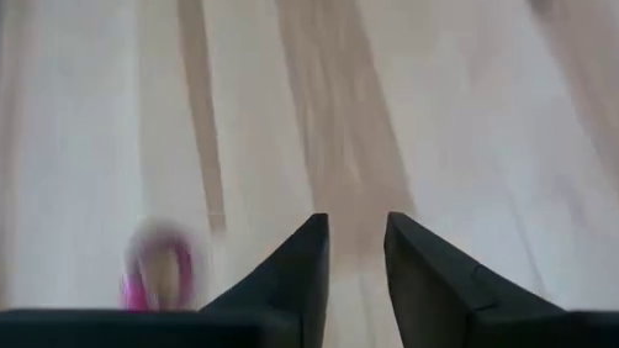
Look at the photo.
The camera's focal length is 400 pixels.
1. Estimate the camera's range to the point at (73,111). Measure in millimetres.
Around 240 mm.
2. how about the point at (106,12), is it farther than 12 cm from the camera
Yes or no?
yes
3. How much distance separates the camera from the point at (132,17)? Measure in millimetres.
That's 254 mm.
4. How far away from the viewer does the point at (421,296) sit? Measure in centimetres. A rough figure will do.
8 cm or so.
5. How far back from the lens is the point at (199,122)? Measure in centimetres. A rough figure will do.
The camera is 22 cm from the point at (199,122).
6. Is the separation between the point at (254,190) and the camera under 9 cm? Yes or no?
no
